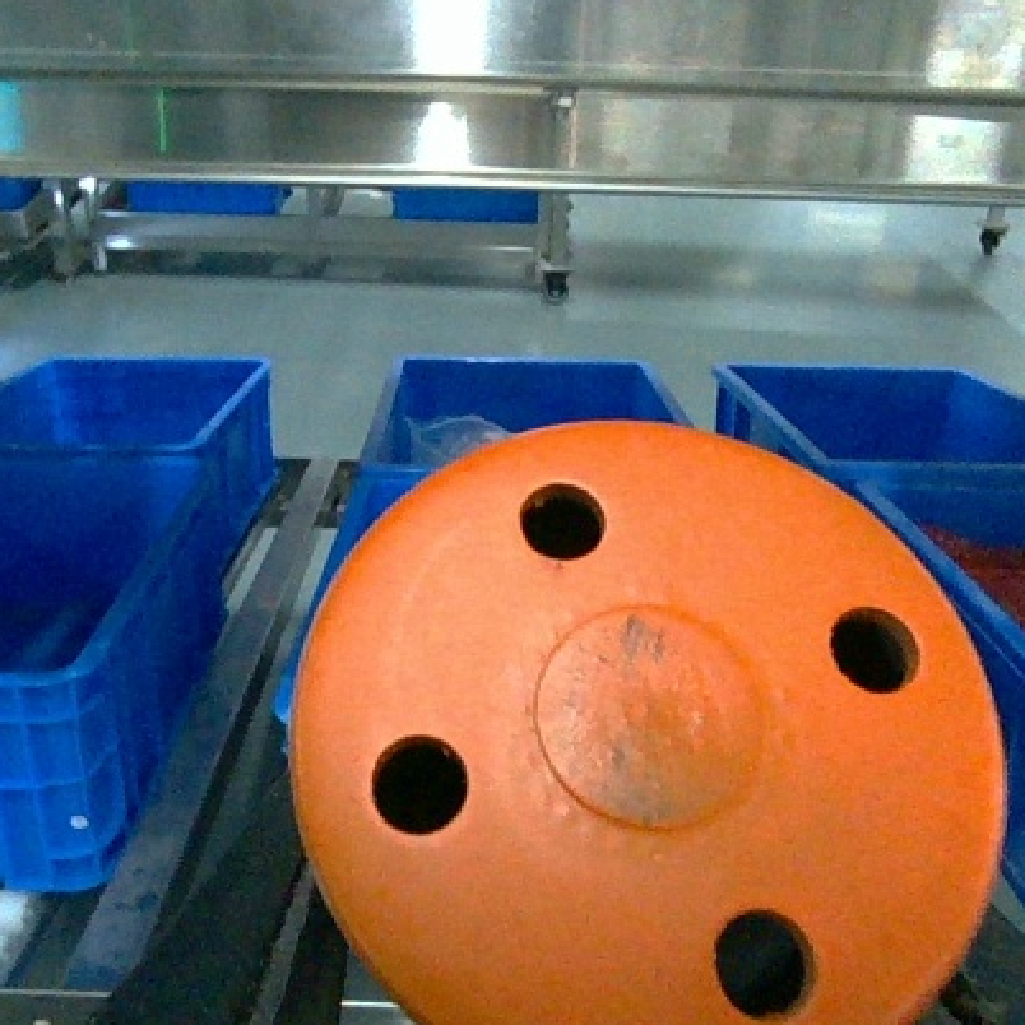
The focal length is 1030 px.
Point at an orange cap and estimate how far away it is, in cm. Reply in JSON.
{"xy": [651, 768], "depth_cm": 6.5}
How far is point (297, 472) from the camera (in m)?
1.411
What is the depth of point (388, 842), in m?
0.066
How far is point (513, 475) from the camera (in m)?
0.071
